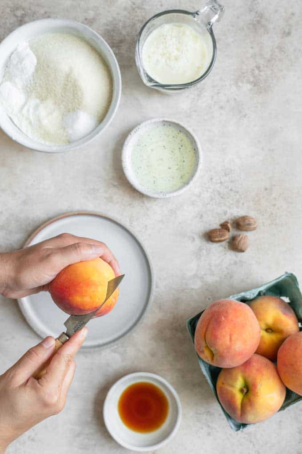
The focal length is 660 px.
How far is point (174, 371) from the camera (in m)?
0.821
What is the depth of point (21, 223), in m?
0.816
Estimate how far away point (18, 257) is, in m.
0.738
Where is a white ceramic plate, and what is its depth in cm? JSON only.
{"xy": [128, 288], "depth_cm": 81.3}
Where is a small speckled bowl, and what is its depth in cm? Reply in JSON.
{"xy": [129, 152], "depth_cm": 80.4}
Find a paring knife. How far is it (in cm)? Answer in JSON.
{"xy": [77, 324], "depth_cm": 68.5}
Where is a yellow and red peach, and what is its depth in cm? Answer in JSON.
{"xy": [227, 334], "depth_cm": 71.0}
